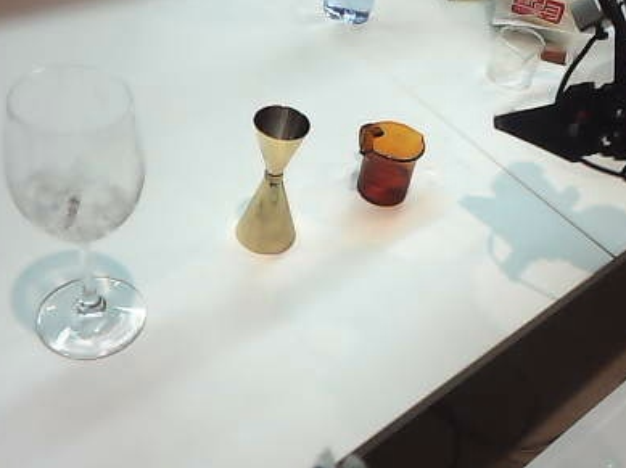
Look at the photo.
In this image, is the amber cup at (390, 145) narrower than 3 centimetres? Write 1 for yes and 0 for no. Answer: 0
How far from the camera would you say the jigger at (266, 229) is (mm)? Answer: about 617 millimetres
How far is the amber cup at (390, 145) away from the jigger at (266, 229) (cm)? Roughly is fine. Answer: about 14 centimetres
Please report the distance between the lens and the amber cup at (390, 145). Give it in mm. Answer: about 676 millimetres
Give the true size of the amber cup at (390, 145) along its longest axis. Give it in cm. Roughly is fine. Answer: about 8 centimetres
